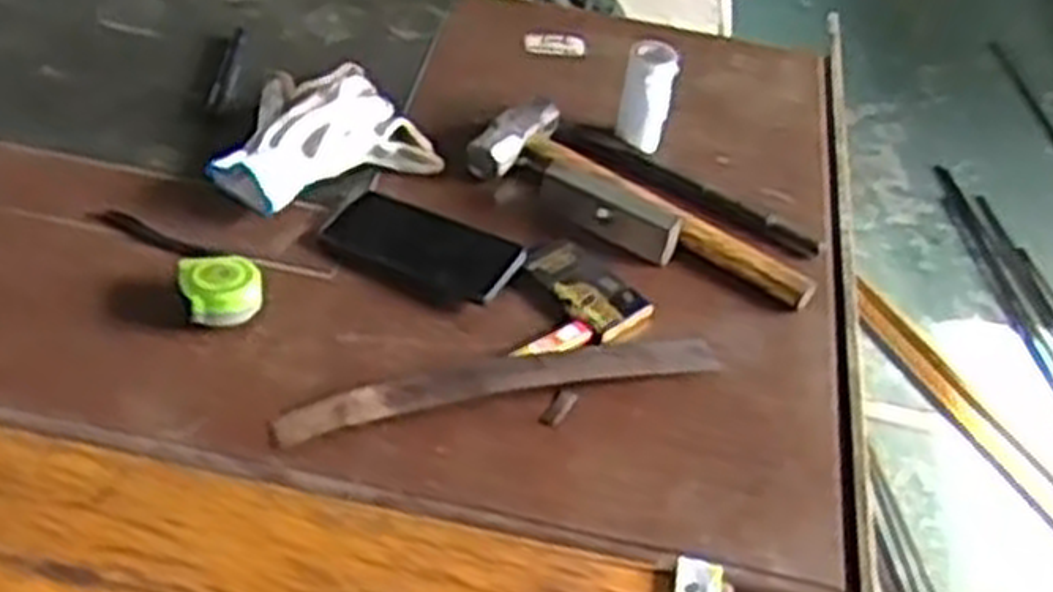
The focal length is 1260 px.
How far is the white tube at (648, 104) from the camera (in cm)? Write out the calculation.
Endpoints: (661, 40), (634, 148)
Real size ~ 10.1 cm
Size in pixels = sqrt((661 - 634)**2 + (148 - 40)**2) = 111 px
Depth = focal length * real size / size in pixels = 1260 * 10.1 / 111 = 114.6 cm
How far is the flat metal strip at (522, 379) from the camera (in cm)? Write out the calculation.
Endpoints: (269, 425), (710, 345)
Real size ~ 32.1 cm
Size in pixels = sqrt((710 - 269)**2 + (425 - 345)**2) = 448 px
Depth = focal length * real size / size in pixels = 1260 * 32.1 / 448 = 90.3 cm
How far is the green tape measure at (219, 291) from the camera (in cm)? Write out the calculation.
Endpoints: (177, 290), (264, 290)
Real size ~ 6.5 cm
Size in pixels = 264 - 177 = 87 px
Depth = focal length * real size / size in pixels = 1260 * 6.5 / 87 = 94.1 cm
